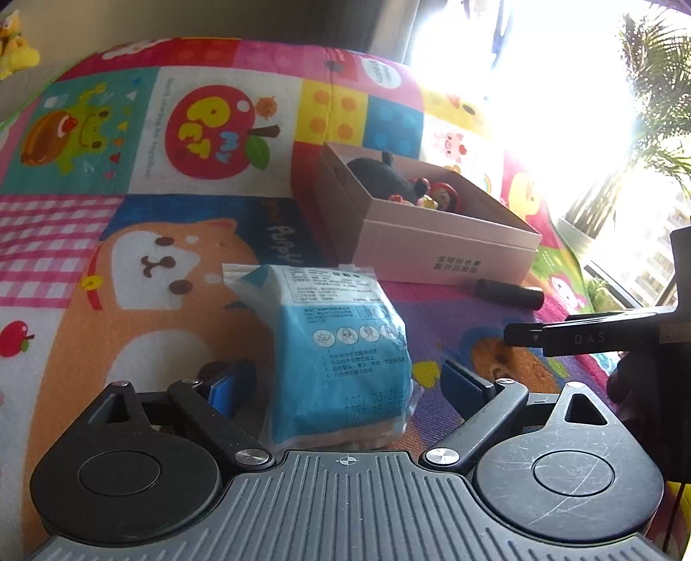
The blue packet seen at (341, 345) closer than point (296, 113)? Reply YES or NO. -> YES
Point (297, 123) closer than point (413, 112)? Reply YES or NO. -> YES
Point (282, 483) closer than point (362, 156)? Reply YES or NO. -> YES
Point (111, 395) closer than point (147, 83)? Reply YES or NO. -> YES
